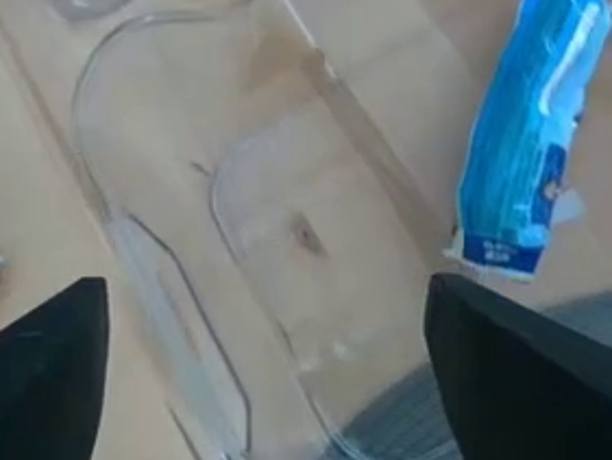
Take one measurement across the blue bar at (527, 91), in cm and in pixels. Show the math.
Physical size ≈ 3.4 cm
Edges: (492, 79), (583, 110)
Apparent size = √((583 − 492)² + (110 − 79)²) = 96 px
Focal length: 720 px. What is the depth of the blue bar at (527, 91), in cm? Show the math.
Distance = focal length × physical size ÷ apparent size = 720 × 3.4 ÷ 96 = 25.5 cm
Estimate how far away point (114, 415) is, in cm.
29.4
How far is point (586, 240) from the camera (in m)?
0.266
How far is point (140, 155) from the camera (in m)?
0.316
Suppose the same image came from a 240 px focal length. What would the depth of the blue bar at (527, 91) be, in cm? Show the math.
Distance = focal length × physical size ÷ apparent size = 240 × 3.4 ÷ 96 = 8.5 cm
